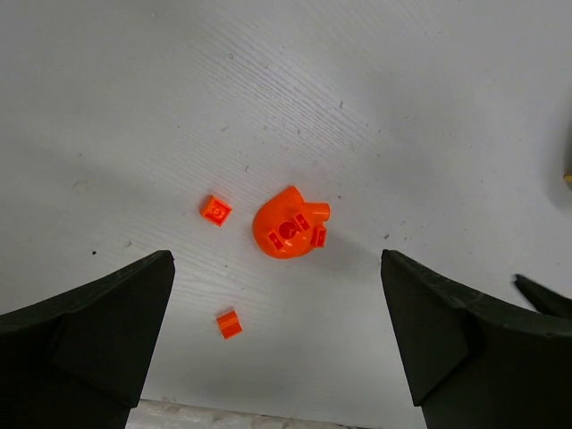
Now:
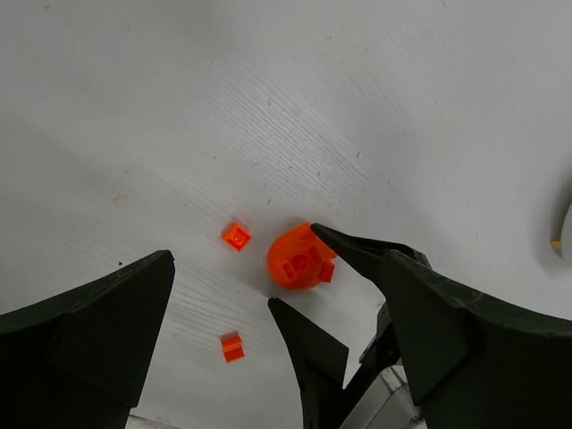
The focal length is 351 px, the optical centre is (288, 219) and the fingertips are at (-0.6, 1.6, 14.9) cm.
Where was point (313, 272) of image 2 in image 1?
[304, 239]
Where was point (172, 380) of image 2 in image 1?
[172, 360]
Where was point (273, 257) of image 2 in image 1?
[259, 228]
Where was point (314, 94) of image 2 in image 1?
[282, 40]
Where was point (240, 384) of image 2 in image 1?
[242, 358]
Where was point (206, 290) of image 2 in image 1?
[193, 270]
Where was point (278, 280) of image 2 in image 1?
[266, 251]
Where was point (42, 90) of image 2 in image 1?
out of view
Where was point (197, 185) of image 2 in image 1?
[163, 159]
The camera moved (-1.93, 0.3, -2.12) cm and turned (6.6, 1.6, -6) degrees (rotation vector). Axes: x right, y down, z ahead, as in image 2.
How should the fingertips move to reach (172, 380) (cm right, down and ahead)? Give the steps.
Match in image 1: (172, 360)
Lens distortion: small
Corrected for the turn = (172, 360) rotated by (-6.6, -1.6, 6) degrees = (137, 397)
Parallax in x = 137 - 172 = -35 px
Pixels from centre = 137 - 288 = -151 px
Depth = (focal length * move right - pixels from centre * move ahead) / parallax = (351 * (-1.93) - (-151) * (-2.12)) / (-35) = (-677.43 - 320.12) / (-35) = -997.55 / (-35) = 28.5 cm
Right of the camera ~ -9.5 cm
Down from the camera ~ 13.2 cm
From the fingertips = (right, down, depth) - fingertips = (-9.5, 13.2, 28.5) - (-0.6, 1.6, 14.9) = (-8.9, 11.6, 13.6) cm
Between the fingers? no
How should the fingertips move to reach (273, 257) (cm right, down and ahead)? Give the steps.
Match in image 1: (259, 228)
Lens distortion: small
Corrected for the turn = (259, 228) rotated by (-6.6, -1.6, 6) degrees = (246, 265)
Parallax in x = 246 - 273 = -27 px
Pixels from centre = 246 - 288 = -42 px
Depth = (focal length * move right - pixels from centre * move ahead) / parallax = (351 * (-1.93) - (-42) * (-2.12)) / (-27) = (-677.43 - 89.04) / (-27) = -766.47 / (-27) = 28.4 cm
Right of the camera = (x - centre x) * depth / focal length = (273 - 288) * 28.4 / 351 = -1.2 cm
Down from the camera = (y - centre y) * depth / focal length = (257 - 219) * 28.4 / 351 = 3.1 cm
From the fingertips = (right, down, depth) - fingertips = (-1.2, 3.1, 28.4) - (-0.6, 1.6, 14.9) = (-0.6, 1.5, 13.5) cm
Between the fingers? no
